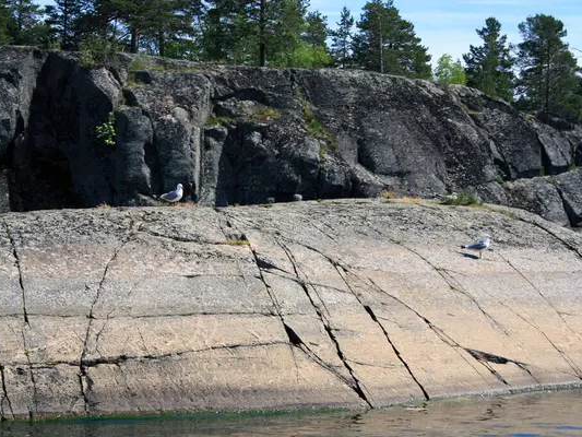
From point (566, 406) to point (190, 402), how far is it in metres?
7.67

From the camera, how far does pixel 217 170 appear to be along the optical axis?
114 ft

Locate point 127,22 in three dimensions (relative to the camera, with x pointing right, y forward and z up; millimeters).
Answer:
(-8613, 48009, 10307)

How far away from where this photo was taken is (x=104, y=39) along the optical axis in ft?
116

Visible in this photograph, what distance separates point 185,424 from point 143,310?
337 cm

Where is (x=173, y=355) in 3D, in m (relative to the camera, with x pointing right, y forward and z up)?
(-2.42, 18.71, -2.81)

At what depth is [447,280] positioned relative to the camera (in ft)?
75.7

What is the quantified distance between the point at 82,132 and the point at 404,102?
13.7 m

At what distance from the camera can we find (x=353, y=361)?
19.5 m

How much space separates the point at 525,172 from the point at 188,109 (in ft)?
53.5

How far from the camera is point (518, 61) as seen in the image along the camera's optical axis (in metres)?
70.0

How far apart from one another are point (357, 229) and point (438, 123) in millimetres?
15794

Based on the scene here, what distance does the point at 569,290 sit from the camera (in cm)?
2400

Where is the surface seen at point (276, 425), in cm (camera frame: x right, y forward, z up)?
(-26, 1703, -385)

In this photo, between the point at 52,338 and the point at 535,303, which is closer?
the point at 52,338

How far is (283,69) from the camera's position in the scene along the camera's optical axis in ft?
125

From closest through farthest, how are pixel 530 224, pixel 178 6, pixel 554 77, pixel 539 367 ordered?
pixel 539 367, pixel 530 224, pixel 178 6, pixel 554 77

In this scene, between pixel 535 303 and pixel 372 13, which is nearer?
pixel 535 303

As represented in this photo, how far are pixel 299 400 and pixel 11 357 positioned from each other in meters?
5.82

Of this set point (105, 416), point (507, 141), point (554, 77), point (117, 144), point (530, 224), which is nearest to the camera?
point (105, 416)

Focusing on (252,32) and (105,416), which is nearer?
(105,416)

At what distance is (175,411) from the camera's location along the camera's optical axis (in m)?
17.9

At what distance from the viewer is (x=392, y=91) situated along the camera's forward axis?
39.0 m
